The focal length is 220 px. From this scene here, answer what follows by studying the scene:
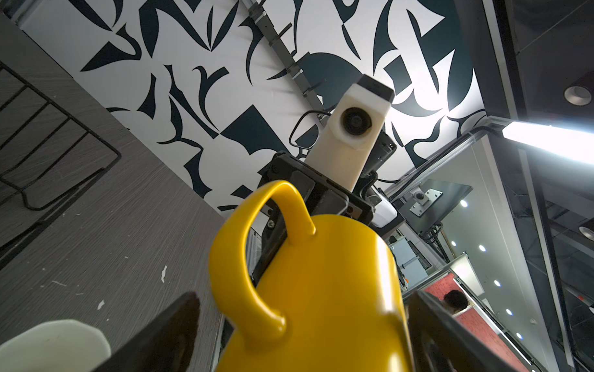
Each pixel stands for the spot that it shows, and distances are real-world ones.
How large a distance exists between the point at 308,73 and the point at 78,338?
65.9 cm

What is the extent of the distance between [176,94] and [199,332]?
56.5 cm

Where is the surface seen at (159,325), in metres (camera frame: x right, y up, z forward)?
(-0.049, -0.046, 0.079)

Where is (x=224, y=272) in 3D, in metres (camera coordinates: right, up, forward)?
(-0.024, -0.026, 0.072)

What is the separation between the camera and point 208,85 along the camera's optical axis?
620 millimetres

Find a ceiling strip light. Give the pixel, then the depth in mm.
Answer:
(554,144), 549 mm

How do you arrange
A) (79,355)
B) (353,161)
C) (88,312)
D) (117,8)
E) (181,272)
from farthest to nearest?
(117,8) > (181,272) > (88,312) > (79,355) > (353,161)

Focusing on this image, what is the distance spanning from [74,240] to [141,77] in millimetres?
445

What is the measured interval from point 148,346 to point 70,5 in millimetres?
804

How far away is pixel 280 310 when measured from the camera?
0.263 ft

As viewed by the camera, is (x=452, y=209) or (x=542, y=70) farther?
(x=542, y=70)

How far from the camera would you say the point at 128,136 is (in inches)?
22.34

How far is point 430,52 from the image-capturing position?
646 mm

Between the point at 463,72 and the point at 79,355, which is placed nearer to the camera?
the point at 79,355

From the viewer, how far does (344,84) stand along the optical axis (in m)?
0.657

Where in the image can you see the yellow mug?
[382,274]

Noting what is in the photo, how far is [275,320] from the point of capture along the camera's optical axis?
74 millimetres

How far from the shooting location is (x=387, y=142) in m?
0.228

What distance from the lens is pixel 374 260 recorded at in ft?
0.334
